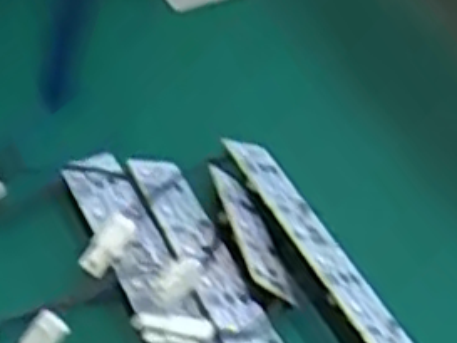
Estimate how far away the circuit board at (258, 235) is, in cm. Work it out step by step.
Edges: (216, 164), (282, 302)
Physical size ≈ 6.1 cm
Apparent size = √((282 - 216)² + (302 - 164)²) = 153 px
Focal length ≈ 990 px
Distance from the camera = focal length × physical size / apparent size = 990 × 6.1 / 153 = 39.5 cm
